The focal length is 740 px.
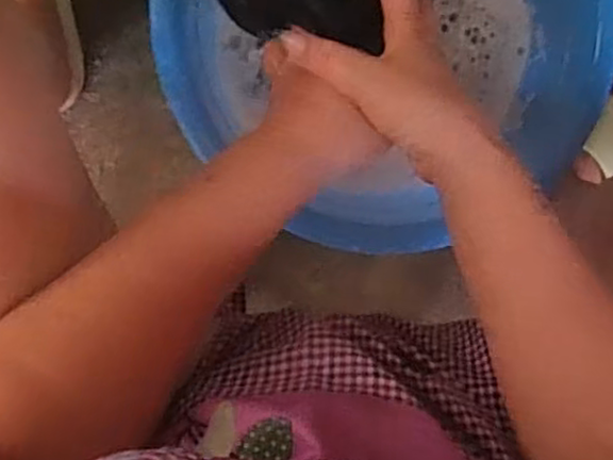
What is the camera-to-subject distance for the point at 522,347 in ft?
1.183

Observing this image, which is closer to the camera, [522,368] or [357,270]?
[522,368]

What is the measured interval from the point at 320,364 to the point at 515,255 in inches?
4.35

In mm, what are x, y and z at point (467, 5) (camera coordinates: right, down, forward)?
(162, -224, 709)

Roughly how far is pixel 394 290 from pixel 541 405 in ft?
1.516

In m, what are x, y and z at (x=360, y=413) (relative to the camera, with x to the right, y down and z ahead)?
(0.025, 0.083, 0.342)

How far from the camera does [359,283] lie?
818mm

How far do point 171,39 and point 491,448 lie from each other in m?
0.408

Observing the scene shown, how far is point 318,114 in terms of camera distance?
390 mm

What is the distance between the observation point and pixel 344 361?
0.371m

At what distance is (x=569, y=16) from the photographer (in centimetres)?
65.1

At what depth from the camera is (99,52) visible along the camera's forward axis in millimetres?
740

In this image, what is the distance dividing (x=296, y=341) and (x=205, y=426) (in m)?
0.063

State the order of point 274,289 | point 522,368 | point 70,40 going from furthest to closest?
point 274,289, point 70,40, point 522,368

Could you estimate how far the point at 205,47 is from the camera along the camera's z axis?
619 mm

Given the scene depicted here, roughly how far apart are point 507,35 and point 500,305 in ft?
1.434

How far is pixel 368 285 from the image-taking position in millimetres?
818

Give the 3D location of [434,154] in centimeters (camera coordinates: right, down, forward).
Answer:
(6.7, -3.9, 37.7)

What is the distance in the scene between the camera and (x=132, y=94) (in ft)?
2.465

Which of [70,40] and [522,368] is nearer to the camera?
[522,368]

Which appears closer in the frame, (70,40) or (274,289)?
(70,40)

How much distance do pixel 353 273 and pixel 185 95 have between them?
0.993 feet

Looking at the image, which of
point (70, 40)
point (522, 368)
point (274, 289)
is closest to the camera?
point (522, 368)
